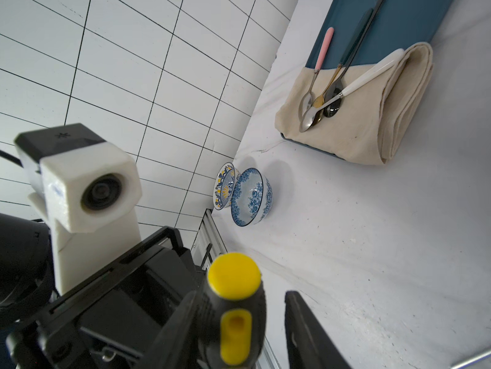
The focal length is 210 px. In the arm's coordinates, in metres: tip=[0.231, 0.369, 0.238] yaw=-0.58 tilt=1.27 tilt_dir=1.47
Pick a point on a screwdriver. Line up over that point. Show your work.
Screwdriver: pixel (233, 305)
Where the gripper would land: (429, 314)
Offset right in the image ~ 0.019 m, ignoring height (the point only appears left of the landing spot because of the viewpoint)
Offset up in the image ~ -0.002 m
Image right, in the arm's axes = (cos(yaw), sin(yaw)) = (cos(-0.58), sin(-0.58)) = (0.836, -0.548)
Image up, in the arm's axes = (-sin(yaw), cos(yaw)) = (0.548, 0.836)
Move = offset right * image right + offset up * image up = 0.019 * (0.836, -0.548) + (-0.002) * (0.548, 0.836) = (0.015, -0.012) m
New position = tip + move = (0.231, 0.369) + (0.015, -0.012) = (0.246, 0.357) m
Length of the move = sqrt(0.015**2 + (-0.012)**2) = 0.019 m
Already lined up (within 0.02 m)? 0.019 < 0.02, so yes
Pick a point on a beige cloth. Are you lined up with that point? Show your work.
Beige cloth: pixel (361, 135)
Where the gripper would land: (429, 314)
Offset right in the image ~ 0.009 m, ignoring height (the point only appears left of the landing spot because of the viewpoint)
Offset up in the image ~ 0.194 m
Image right, in the arm's axes = (cos(yaw), sin(yaw)) = (cos(-0.58), sin(-0.58)) = (0.836, -0.548)
Image up, in the arm's axes = (-sin(yaw), cos(yaw)) = (0.548, 0.836)
Move = offset right * image right + offset up * image up = 0.009 * (0.836, -0.548) + 0.194 * (0.548, 0.836) = (0.114, 0.157) m
New position = tip + move = (0.231, 0.369) + (0.114, 0.157) = (0.345, 0.526) m
Length of the move = sqrt(0.114**2 + 0.157**2) = 0.194 m
Lined up (within 0.02 m)? 0.194 >= 0.02, so no
